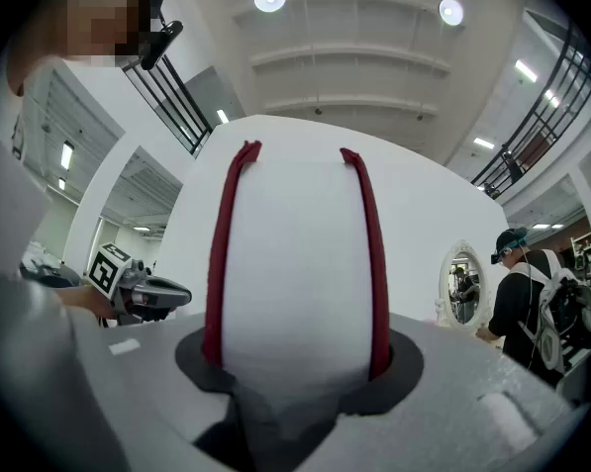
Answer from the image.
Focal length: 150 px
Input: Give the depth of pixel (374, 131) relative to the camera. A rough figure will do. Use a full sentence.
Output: The z-distance from the camera to pixel (374, 131) is 316 centimetres.
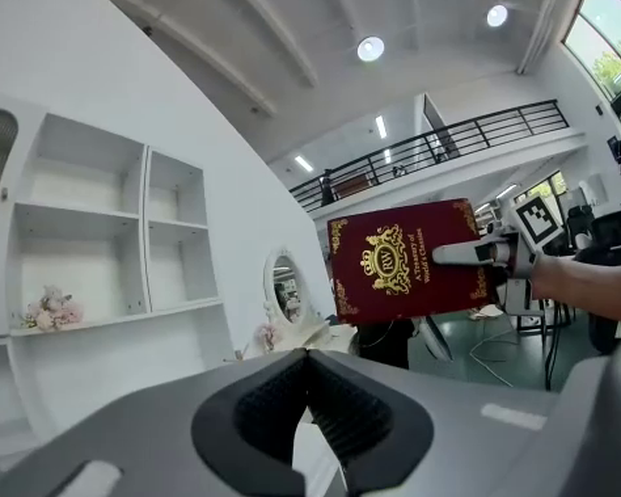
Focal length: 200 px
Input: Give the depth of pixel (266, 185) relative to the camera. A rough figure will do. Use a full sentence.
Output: The z-distance from the camera to pixel (266, 185) is 185 centimetres.
